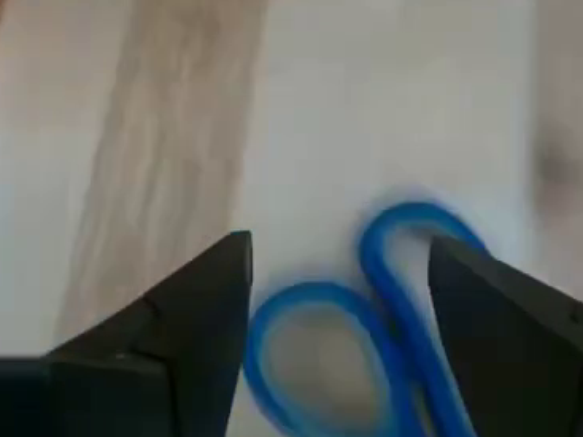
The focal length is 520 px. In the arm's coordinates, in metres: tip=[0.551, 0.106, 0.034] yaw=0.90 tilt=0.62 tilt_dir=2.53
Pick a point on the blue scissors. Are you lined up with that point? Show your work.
Blue scissors: pixel (359, 317)
Going straight down, the gripper lands at: (335, 269)
Offset right in the picture ≈ 0.007 m
Offset up in the picture ≈ -0.014 m
Picture right, in the arm's axes = (cos(yaw), sin(yaw)) = (cos(0.90), sin(0.90)) = (0.622, 0.783)
Picture up, in the arm's axes = (-sin(yaw), cos(yaw)) = (-0.783, 0.622)
Move = offset right × picture right + offset up × picture up = 0.007 × (0.622, 0.783) + (-0.014) × (-0.783, 0.622) = (0.015, -0.003) m
Target = tip + move = (0.551, 0.106) + (0.015, -0.003) = (0.566, 0.103) m
Length of the move = √(0.015² + (-0.003)²) = 0.015 m
Lined up (within 0.02 m)? 0.015 < 0.02, so yes
